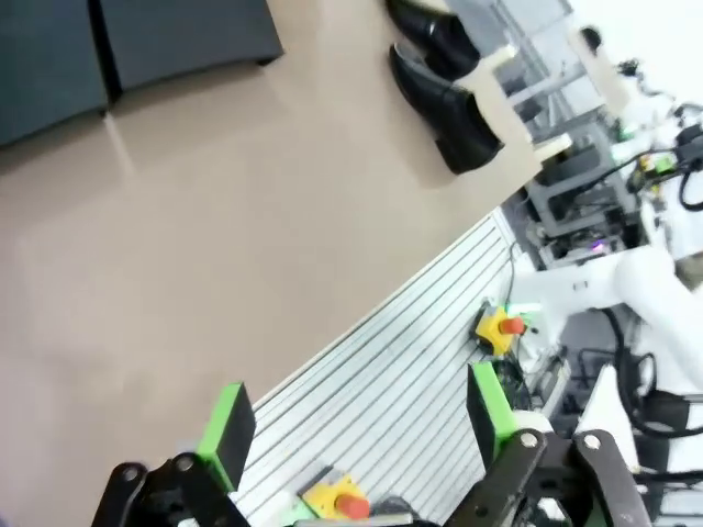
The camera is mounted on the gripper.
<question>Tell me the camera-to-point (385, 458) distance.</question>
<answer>64.5 cm</answer>
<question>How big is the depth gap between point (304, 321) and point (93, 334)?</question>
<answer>13.8 cm</answer>
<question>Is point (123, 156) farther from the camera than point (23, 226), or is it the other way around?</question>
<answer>point (123, 156)</answer>
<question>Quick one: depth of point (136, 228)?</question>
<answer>36.7 cm</answer>
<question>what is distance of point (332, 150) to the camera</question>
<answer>53.6 cm</answer>
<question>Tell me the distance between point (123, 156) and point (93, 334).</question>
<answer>19.0 cm</answer>
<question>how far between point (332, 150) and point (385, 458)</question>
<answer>51.3 cm</answer>
